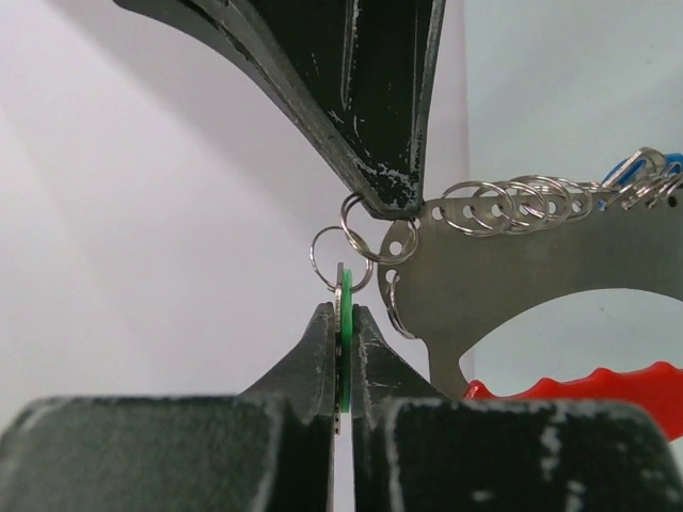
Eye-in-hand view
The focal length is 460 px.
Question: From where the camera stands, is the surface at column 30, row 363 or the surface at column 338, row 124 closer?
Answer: the surface at column 338, row 124

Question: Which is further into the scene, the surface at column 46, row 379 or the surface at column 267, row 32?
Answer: the surface at column 46, row 379

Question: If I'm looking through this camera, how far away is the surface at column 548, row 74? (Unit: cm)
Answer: 55 cm

